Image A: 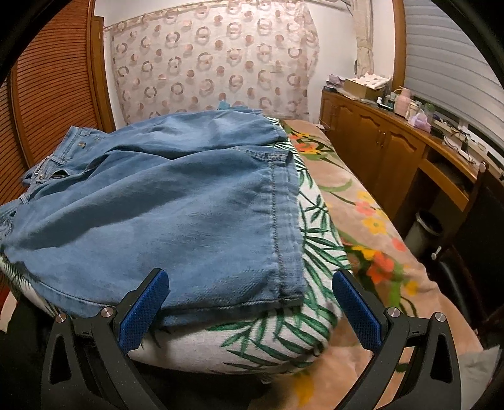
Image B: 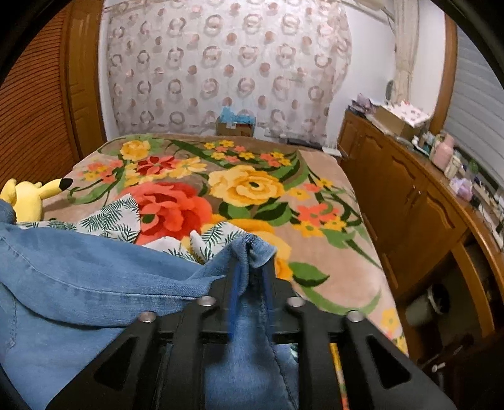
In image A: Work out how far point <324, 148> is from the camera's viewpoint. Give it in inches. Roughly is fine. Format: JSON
{"value_in": 29}
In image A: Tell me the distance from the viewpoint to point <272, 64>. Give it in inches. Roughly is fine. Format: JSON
{"value_in": 55}
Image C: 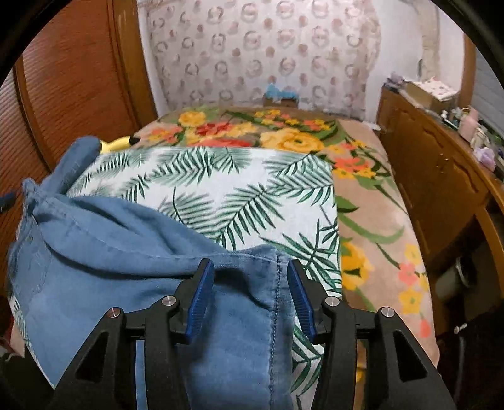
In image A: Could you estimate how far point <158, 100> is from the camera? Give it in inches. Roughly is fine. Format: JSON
{"value_in": 60}
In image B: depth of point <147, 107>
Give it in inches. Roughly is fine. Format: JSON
{"value_in": 53}
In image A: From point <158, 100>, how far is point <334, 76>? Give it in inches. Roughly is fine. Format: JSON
{"value_in": 68}
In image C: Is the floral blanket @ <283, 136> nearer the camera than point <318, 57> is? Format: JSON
{"value": true}
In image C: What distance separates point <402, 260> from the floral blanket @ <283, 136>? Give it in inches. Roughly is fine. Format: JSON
{"value_in": 27}
